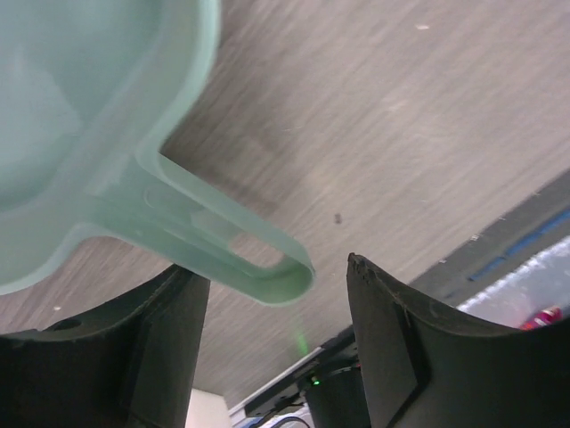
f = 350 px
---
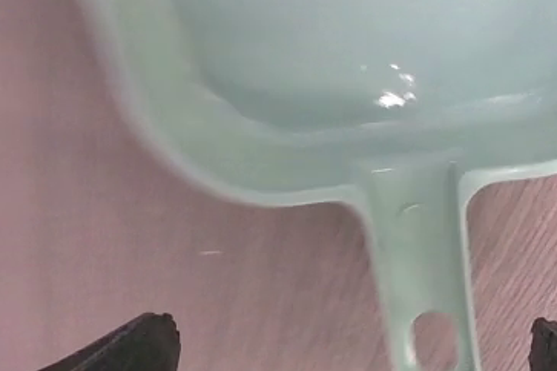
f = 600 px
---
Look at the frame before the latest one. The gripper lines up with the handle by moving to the left.
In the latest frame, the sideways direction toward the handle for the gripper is right.
